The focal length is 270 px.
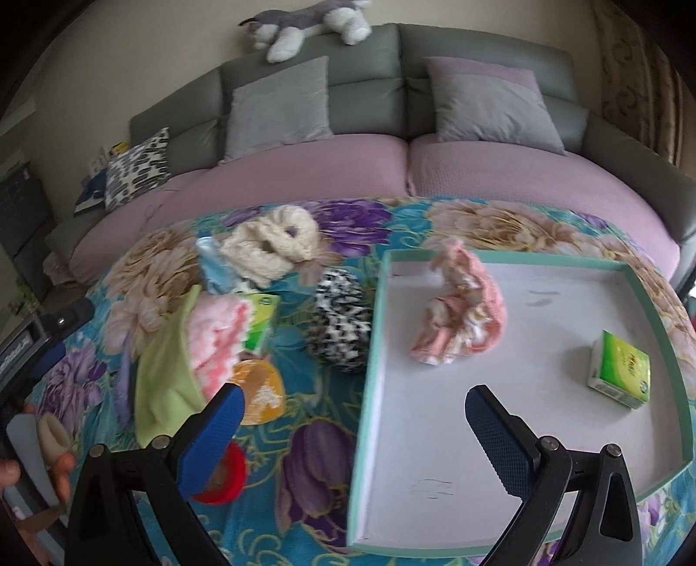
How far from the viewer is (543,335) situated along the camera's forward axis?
0.604 ft

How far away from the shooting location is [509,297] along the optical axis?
0.708 ft

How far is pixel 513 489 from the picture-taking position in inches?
2.37

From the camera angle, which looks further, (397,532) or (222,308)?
(222,308)

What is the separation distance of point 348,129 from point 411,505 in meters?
0.979

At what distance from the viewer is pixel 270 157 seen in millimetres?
643

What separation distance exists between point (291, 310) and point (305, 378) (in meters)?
0.076

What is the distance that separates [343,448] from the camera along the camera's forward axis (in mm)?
164

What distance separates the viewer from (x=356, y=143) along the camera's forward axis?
2.136 feet

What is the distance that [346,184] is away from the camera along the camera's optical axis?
1.496 ft

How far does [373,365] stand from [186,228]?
46.2 centimetres

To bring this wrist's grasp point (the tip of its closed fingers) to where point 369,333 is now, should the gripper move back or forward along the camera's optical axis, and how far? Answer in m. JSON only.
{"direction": "forward", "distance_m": 0.058}

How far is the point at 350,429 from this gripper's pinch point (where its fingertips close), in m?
0.064

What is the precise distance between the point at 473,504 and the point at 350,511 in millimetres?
77

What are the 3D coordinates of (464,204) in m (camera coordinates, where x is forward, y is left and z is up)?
(0.345, -0.162, 0.149)

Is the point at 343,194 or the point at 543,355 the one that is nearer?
the point at 543,355

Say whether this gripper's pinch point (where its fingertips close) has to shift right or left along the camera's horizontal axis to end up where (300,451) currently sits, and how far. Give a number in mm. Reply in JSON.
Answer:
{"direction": "left", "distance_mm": 37}

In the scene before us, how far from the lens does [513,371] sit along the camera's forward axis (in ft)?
0.564

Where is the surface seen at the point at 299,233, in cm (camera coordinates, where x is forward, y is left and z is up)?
(29.3, 6.1, 8.4)

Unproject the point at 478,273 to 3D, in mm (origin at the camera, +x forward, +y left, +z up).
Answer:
(183, -94, 25)

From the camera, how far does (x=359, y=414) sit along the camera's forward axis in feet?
0.583

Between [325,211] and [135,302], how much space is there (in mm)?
318

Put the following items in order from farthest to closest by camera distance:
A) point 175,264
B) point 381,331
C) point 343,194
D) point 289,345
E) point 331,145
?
point 331,145
point 343,194
point 175,264
point 289,345
point 381,331

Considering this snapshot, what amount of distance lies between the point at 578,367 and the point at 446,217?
0.797 ft

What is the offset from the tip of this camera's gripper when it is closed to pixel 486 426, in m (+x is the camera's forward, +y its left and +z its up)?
(-0.045, -0.049, -0.008)

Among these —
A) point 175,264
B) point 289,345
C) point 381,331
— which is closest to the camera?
point 381,331

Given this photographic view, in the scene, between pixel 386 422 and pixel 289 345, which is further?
pixel 289 345
